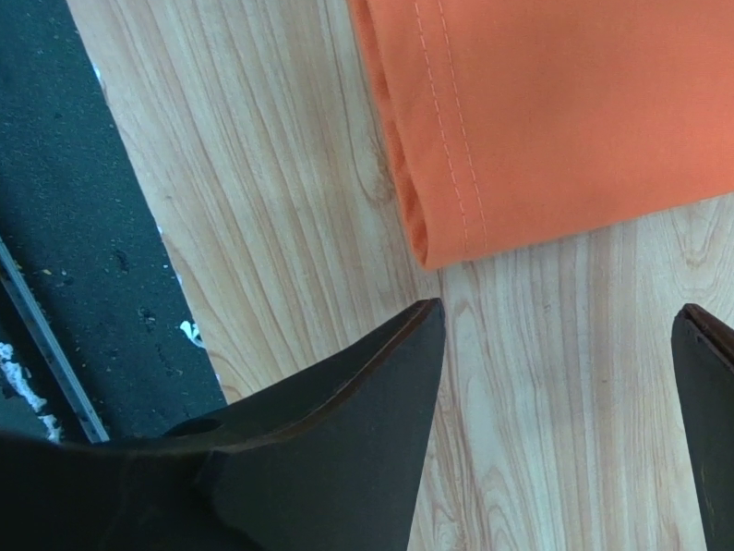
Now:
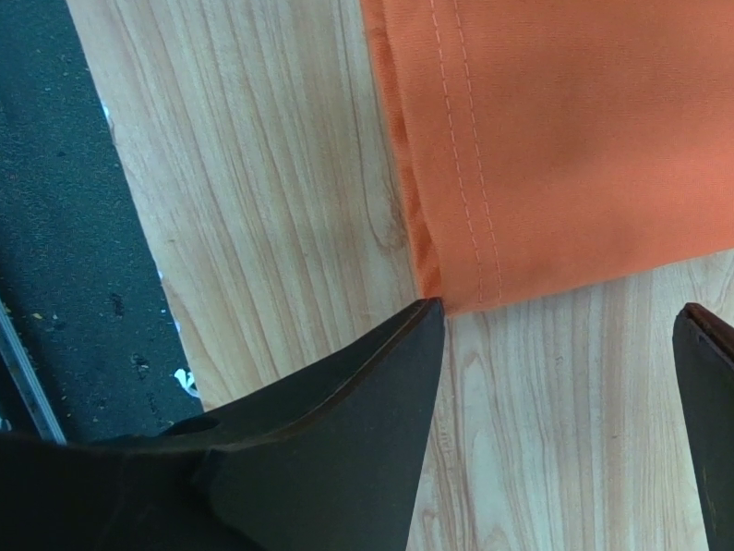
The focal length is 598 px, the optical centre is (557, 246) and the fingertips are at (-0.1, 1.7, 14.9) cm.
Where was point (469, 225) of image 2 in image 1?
[452, 177]
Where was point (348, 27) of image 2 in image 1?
out of view
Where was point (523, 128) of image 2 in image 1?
[501, 81]
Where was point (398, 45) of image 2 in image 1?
[375, 2]
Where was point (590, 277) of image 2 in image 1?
[575, 227]
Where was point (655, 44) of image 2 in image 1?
out of view
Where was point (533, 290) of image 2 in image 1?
[519, 240]
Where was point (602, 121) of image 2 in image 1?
[580, 73]
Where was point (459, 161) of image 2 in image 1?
[440, 114]
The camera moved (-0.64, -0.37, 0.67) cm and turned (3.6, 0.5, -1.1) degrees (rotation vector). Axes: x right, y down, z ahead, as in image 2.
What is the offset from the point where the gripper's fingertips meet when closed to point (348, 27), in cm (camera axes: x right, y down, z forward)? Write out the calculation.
Match in image 1: out of view, so can't triangulate
Estimated depth: about 14.0 cm
Right of the camera = (x - centre x) * depth / focal length = (348 - 557) * 14.0 / 598 = -4.9 cm
Down from the camera = (y - centre y) * depth / focal length = (27 - 246) * 14.0 / 598 = -5.1 cm
Offset = (right, down, depth) - fingertips = (-4.9, -5.1, 14.0) - (-0.1, 1.7, 14.9) = (-4.8, -6.8, -0.9) cm
If I closed now, would that point be between the fingertips? no
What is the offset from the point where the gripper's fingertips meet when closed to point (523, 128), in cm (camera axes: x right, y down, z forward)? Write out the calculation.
Match in image 1: (501, 81)
Lens distortion: small
With the camera's turn undone = (501, 81) rotated by (-3.6, -0.5, 1.1) degrees = (499, 120)
Disparity in x = 499 - 523 = -24 px
Pixels from centre = 499 - 557 = -58 px
Depth = (focal length * move right - pixels from centre * move ahead) / disparity = (598 * (-0.64) - (-58) * 0.67) / (-24) = (-382.72 - (-38.86)) / (-24) = -343.86 / (-24) = 14.3 cm
Right of the camera = (x - centre x) * depth / focal length = (523 - 557) * 14.3 / 598 = -0.8 cm
Down from the camera = (y - centre y) * depth / focal length = (128 - 246) * 14.3 / 598 = -2.8 cm
Offset = (right, down, depth) - fingertips = (-0.8, -2.8, 14.3) - (-0.1, 1.7, 14.9) = (-0.7, -4.5, -0.6) cm
If I closed now, would that point be between the fingertips? no
